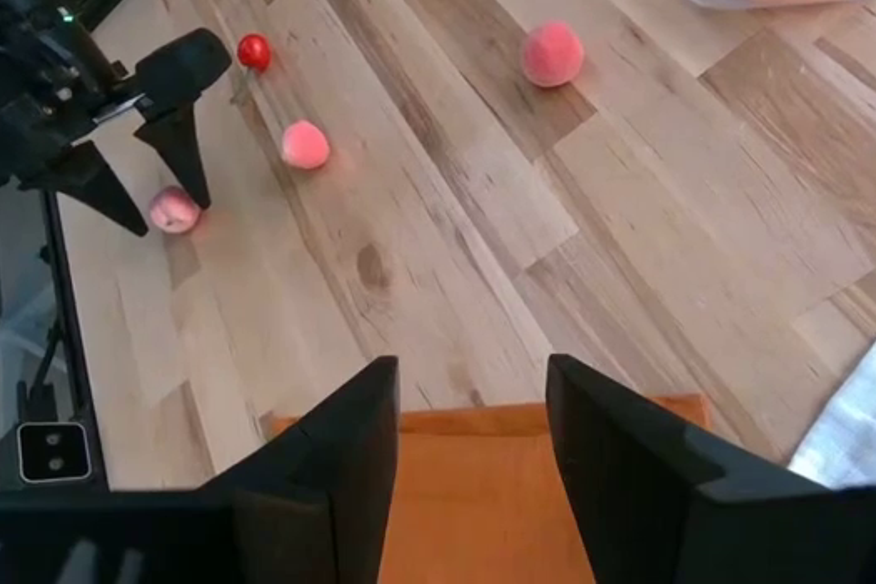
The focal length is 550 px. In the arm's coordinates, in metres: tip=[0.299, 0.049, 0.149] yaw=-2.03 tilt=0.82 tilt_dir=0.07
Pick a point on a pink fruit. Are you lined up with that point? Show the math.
Pink fruit: at (554, 52)
Spot straight below the gripper: (624, 426)
Gap right in the picture ≈ -0.009 m
Gap up in the picture ≈ 0.188 m
Picture right, in the arm's axes = (cos(yaw), sin(yaw)) = (cos(-2.03), sin(-2.03)) = (-0.443, -0.896)
Picture up, in the arm's axes = (-sin(yaw), cos(yaw)) = (0.896, -0.443)
Move = gap right × picture right + gap up × picture up = -0.009 × (-0.443, -0.896) + 0.188 × (0.896, -0.443) = (0.172, -0.075) m
New position = tip + move = (0.299, 0.049) + (0.172, -0.075) = (0.471, -0.026) m
Distance to move = √(0.172² + (-0.075)²) = 0.188 m
Lined up (within 0.02 m)? 0.188 ≥ 0.02, so no
